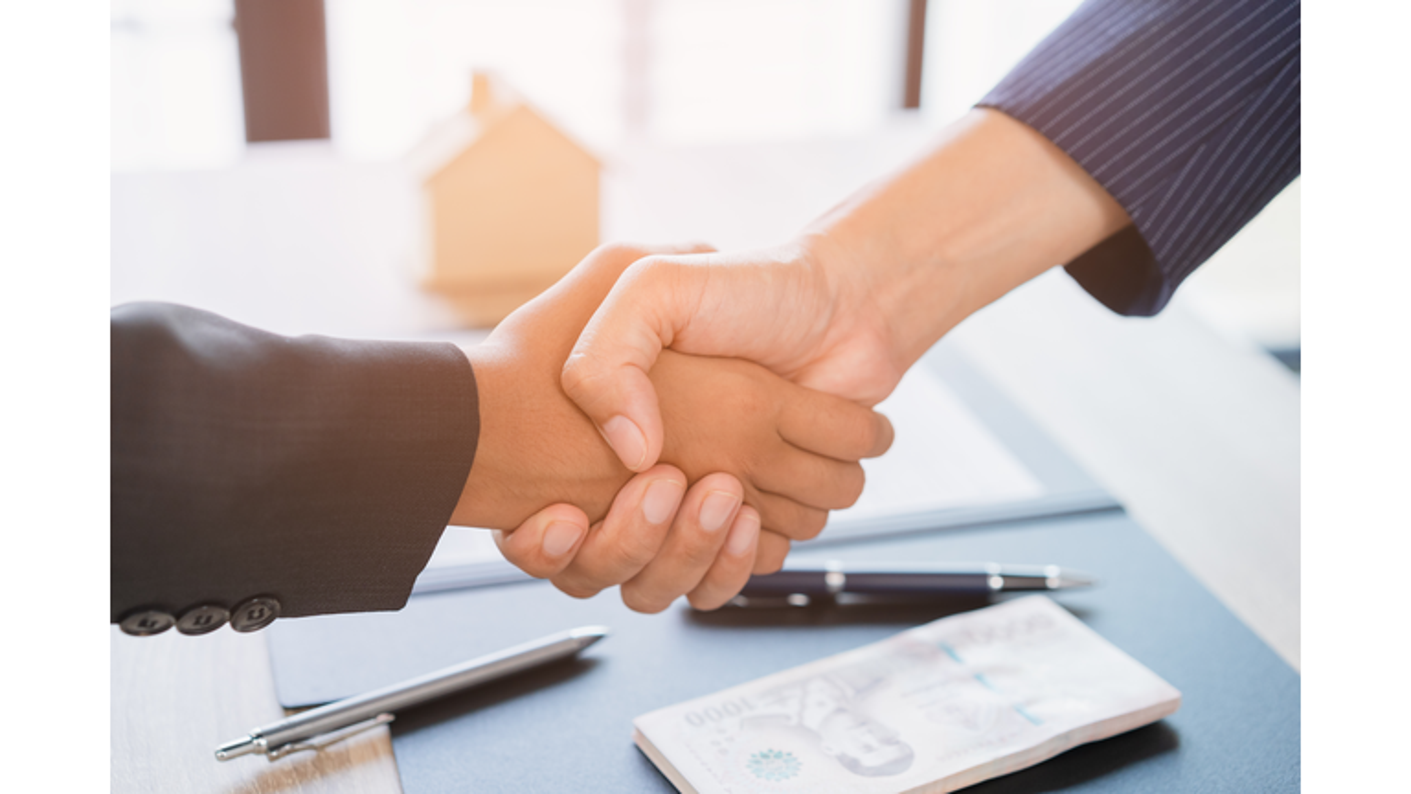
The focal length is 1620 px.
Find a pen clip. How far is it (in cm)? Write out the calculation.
Location: (327, 737)
Opposite edges: (265, 756), (395, 717)
Apparent size = √((395 − 265)² + (756 − 717)²) = 136 px
True size ≈ 4.1 cm
Depth = focal length × true size / apparent size = 1620 × 4.1 / 136 = 48.8 cm
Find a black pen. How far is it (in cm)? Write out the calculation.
Location: (910, 579)
Opposite edges: (741, 590), (1094, 579)
Apparent size = √((1094 − 741)² + (590 − 579)²) = 353 px
True size ≈ 12.3 cm
Depth = focal length × true size / apparent size = 1620 × 12.3 / 353 = 56.4 cm
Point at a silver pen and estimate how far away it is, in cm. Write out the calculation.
Location: (403, 697)
Opposite edges: (215, 756), (605, 627)
Apparent size = √((605 − 215)² + (756 − 627)²) = 411 px
True size ≈ 12.5 cm
Depth = focal length × true size / apparent size = 1620 × 12.5 / 411 = 49.3 cm
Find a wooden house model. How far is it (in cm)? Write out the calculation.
Location: (502, 203)
Opposite edges: (493, 324), (507, 87)
Apparent size = √((507 − 493)² + (324 − 87)²) = 237 px
True size ≈ 12.1 cm
Depth = focal length × true size / apparent size = 1620 × 12.1 / 237 = 82.7 cm
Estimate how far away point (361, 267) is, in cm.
86.7
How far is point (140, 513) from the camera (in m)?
0.461
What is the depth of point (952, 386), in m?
0.746
